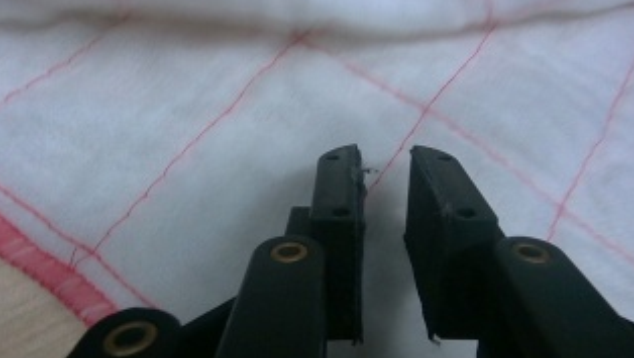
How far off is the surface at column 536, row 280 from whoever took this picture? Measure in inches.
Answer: ~2.5 in.
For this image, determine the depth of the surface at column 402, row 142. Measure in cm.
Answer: ~15.1 cm.
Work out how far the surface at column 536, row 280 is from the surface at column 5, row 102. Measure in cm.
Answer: ~15.5 cm.
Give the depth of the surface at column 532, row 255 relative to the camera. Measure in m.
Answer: ~0.070 m.
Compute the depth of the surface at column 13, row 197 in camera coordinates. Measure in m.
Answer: ~0.131 m.
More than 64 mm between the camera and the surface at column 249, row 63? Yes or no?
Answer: Yes.
